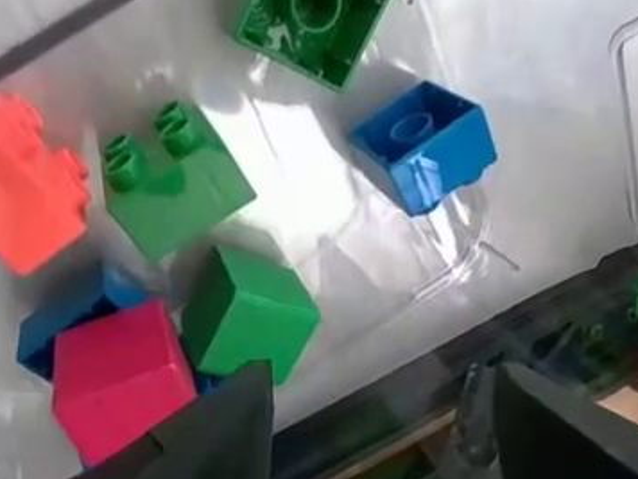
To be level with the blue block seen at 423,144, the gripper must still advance 3.2 in.
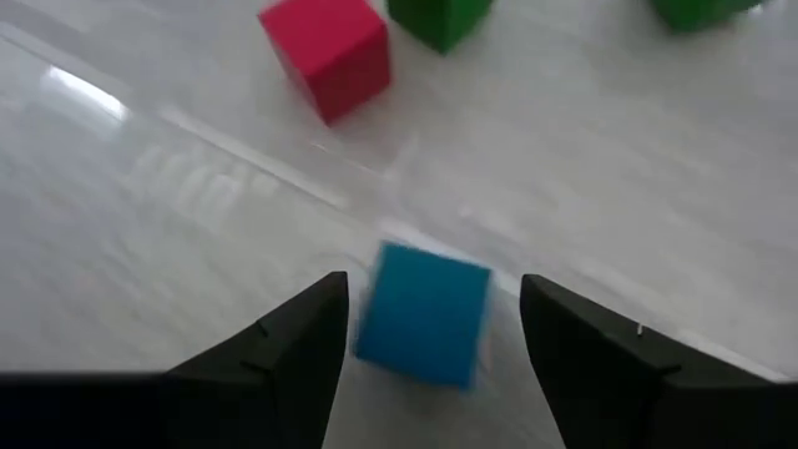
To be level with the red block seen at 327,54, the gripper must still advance 1.6 in.
